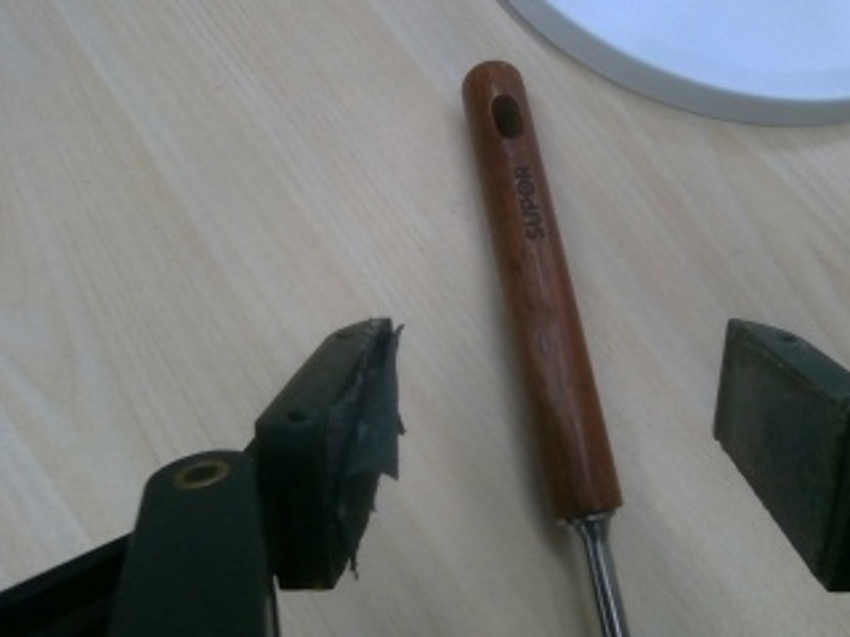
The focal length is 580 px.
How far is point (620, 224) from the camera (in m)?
0.168
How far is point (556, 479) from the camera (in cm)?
12.9
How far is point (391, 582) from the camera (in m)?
0.137
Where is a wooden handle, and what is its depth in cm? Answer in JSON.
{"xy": [580, 476], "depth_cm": 12.7}
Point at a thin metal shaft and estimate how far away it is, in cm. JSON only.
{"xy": [593, 526], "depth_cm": 12.7}
